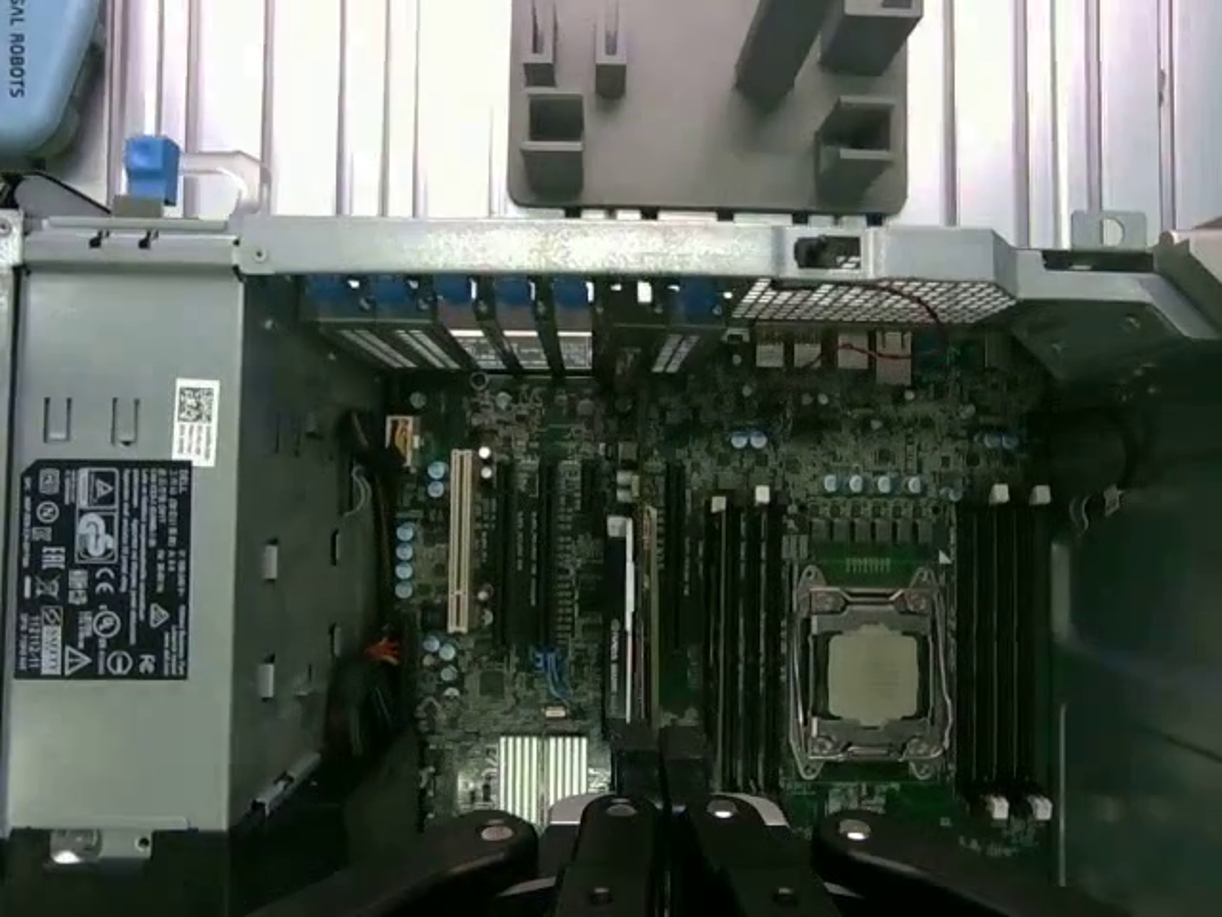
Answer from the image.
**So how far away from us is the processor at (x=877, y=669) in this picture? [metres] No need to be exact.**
Maybe 0.36 metres.

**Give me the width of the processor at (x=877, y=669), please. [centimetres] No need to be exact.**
Approximately 4 centimetres.

